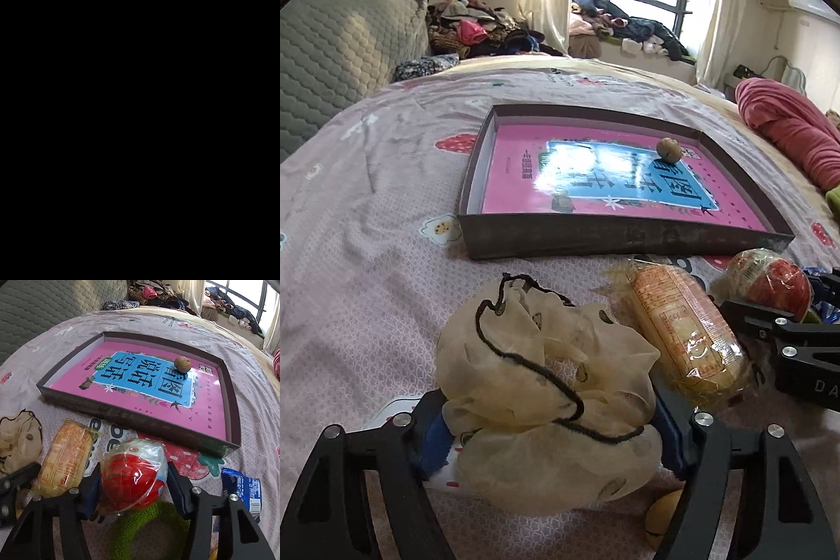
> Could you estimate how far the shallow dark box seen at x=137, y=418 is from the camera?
Roughly 14.1cm.
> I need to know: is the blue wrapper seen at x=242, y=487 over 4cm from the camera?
Yes.
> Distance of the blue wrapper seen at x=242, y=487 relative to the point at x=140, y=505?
Roughly 11.9cm.
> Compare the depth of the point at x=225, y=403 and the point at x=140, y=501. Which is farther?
The point at x=225, y=403.
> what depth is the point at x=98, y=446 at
Roughly 14.4cm.
